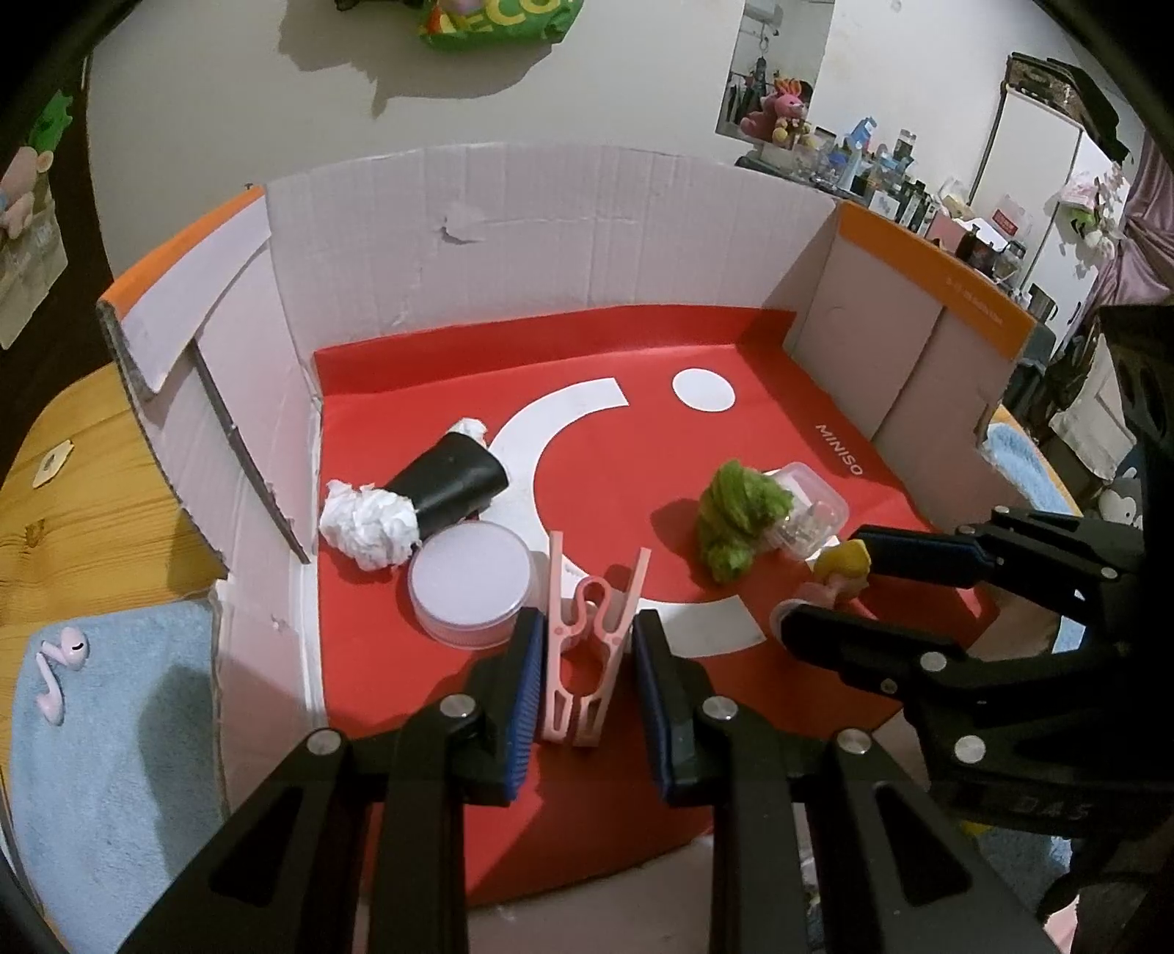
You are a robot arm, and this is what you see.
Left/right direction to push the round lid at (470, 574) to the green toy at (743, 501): right.
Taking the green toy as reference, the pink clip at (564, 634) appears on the left side in the photo.
